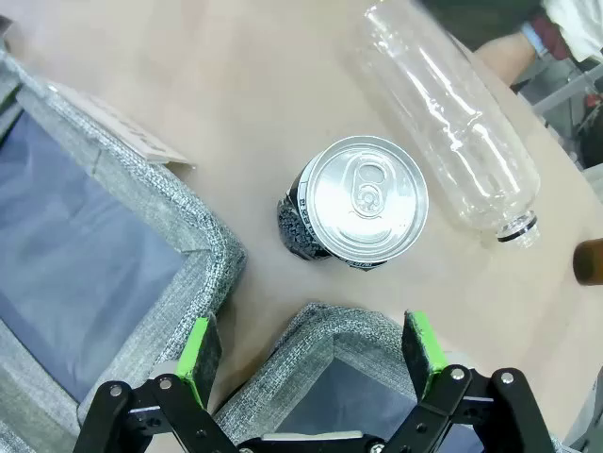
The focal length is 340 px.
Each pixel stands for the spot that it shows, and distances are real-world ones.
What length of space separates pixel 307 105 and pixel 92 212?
7.85 inches

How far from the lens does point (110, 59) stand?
25.9cm

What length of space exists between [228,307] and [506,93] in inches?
14.28

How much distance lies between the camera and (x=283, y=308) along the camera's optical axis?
256 millimetres

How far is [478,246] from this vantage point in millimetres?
288

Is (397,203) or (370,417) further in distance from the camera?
(370,417)

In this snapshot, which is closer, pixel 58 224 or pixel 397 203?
pixel 397 203

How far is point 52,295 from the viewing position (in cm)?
22.4

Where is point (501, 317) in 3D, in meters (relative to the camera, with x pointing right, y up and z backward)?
(0.191, -0.080, -0.284)

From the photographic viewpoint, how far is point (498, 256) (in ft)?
0.953

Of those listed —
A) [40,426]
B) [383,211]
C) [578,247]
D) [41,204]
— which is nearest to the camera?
[383,211]

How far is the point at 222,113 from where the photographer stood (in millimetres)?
268

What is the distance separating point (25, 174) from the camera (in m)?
0.228

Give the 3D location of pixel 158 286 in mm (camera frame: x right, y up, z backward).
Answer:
(-108, -40, -241)

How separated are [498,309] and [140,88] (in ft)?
1.266

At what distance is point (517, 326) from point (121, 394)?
0.339 meters

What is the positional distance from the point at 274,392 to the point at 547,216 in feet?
1.079

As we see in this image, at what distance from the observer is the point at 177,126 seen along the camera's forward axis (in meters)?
0.261

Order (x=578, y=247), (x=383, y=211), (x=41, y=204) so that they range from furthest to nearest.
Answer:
(x=578, y=247), (x=41, y=204), (x=383, y=211)

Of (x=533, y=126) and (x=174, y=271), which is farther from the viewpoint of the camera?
(x=533, y=126)

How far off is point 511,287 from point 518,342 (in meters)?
0.058

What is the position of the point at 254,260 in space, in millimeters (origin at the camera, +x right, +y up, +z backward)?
(-36, -21, -258)

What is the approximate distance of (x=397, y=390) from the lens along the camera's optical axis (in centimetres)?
24.9
